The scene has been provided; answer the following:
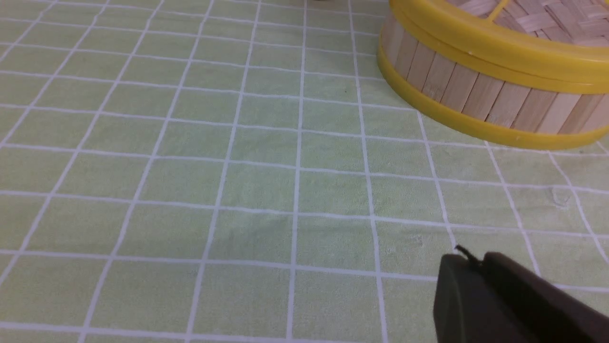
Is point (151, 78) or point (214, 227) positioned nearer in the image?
point (214, 227)

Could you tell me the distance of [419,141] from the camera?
0.328 m

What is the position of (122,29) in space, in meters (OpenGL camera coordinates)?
(-0.168, 0.134, -0.394)

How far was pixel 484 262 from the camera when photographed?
0.354 feet

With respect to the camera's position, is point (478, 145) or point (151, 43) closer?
point (478, 145)

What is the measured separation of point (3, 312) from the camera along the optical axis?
20.5 centimetres

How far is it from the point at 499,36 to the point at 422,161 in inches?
3.80

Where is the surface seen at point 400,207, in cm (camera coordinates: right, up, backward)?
(6.1, -2.0, -27.9)

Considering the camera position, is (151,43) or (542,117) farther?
(151,43)

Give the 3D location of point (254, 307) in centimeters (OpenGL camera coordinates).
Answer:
(-2.7, -6.7, -22.1)

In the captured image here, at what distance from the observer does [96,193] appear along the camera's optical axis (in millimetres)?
262

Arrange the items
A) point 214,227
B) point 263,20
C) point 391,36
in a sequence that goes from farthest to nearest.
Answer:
point 263,20 → point 391,36 → point 214,227

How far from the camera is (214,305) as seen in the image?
0.719 ft

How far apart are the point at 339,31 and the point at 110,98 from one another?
23.0 cm

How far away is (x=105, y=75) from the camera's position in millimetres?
344

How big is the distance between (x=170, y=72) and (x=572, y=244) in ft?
1.048

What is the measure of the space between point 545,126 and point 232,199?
0.235 metres

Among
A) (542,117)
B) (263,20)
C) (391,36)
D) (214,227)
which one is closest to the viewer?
(214,227)

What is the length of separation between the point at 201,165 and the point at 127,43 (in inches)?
6.61

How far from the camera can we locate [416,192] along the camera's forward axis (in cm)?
29.0

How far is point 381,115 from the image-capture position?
346 millimetres

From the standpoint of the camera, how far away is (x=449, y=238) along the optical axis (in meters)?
0.266

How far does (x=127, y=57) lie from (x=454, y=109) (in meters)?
0.271
